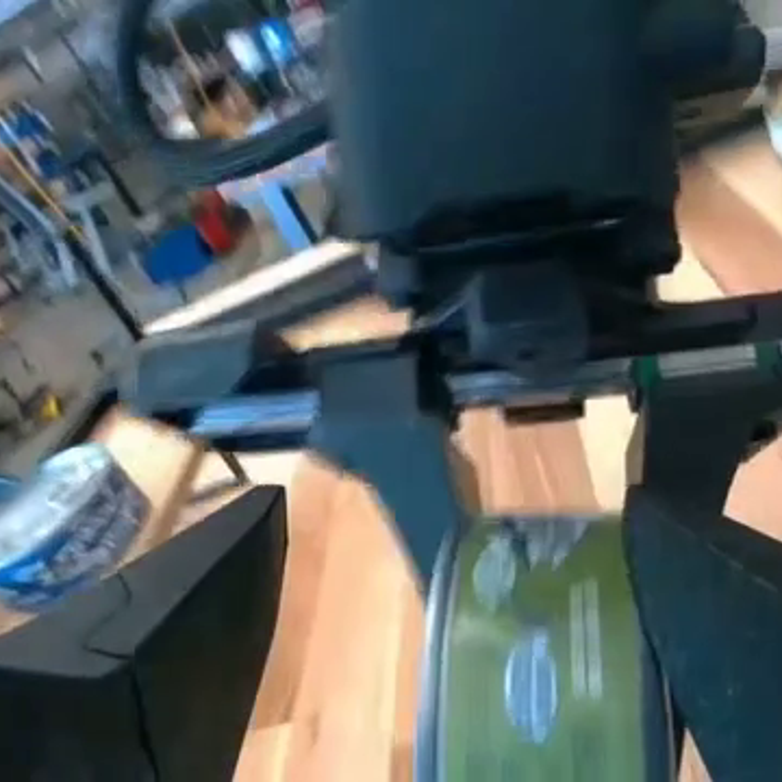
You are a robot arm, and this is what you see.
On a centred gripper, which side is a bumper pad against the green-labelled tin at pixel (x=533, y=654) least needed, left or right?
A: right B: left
B

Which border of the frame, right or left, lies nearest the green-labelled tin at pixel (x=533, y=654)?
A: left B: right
B

